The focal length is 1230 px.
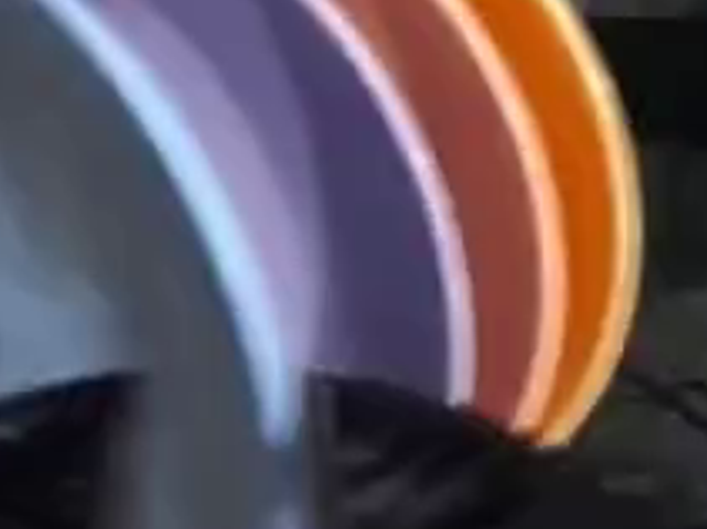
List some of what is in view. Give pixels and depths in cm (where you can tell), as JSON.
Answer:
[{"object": "orange plate", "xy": [531, 159], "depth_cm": 23.2}, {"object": "purple plate", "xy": [263, 192]}]

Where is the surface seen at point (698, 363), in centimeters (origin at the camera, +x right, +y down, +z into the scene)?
(67.2, 19.7, 250.8)

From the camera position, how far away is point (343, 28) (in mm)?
212

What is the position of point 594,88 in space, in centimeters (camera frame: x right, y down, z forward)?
(4.6, -3.4, 24.5)

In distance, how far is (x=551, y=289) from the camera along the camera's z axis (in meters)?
0.238

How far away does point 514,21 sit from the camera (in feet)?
0.798

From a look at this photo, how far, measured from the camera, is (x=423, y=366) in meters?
0.220

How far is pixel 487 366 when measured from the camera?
24.4 centimetres

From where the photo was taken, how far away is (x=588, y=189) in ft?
0.819

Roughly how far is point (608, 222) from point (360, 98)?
0.066 m

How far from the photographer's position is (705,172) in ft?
7.967

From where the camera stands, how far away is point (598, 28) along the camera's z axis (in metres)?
1.492

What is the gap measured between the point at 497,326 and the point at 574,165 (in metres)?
0.036
